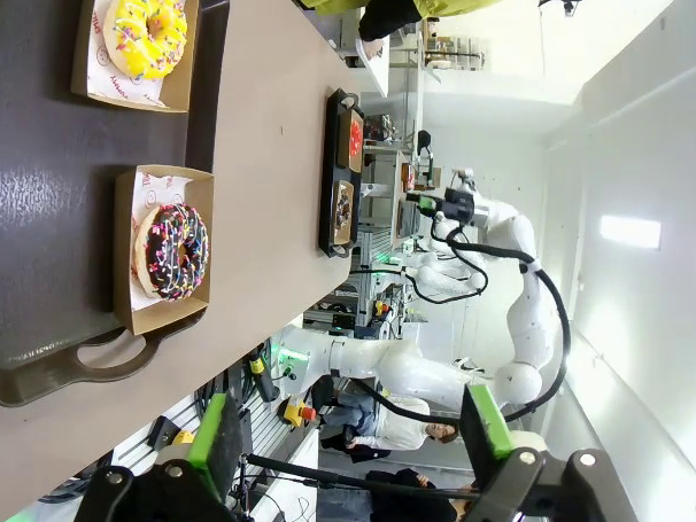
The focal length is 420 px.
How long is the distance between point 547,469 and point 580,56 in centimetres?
511.8

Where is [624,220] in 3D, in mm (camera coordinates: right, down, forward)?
(2259, -330, 2873)

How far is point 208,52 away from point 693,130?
9.194ft

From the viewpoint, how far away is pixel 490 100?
158.88 inches

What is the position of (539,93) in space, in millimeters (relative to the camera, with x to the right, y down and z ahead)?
(2059, -1804, 3906)

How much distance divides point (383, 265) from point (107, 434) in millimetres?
2581

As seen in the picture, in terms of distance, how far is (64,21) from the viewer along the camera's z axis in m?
0.227

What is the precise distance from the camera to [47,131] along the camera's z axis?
0.239 meters

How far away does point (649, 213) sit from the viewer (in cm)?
249.4

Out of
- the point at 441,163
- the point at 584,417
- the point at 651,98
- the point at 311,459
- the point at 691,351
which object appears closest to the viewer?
the point at 311,459

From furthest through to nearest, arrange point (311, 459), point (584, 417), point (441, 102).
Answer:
point (441, 102) > point (584, 417) > point (311, 459)

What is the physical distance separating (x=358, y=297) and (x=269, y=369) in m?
1.662

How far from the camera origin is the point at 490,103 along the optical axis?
4114 millimetres

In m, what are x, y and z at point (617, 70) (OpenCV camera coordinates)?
(2.407, -1.703, 2.886)

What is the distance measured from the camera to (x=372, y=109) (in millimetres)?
3938

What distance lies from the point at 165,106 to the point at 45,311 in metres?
0.215

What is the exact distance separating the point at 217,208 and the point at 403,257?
2810 mm

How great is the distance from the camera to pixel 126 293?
1.023 feet

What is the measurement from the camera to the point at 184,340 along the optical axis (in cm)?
45.6

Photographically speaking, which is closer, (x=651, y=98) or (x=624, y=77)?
(x=651, y=98)

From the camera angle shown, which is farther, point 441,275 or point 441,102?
point 441,102

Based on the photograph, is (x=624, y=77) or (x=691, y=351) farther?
(x=624, y=77)

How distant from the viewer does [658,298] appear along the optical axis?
7.554ft
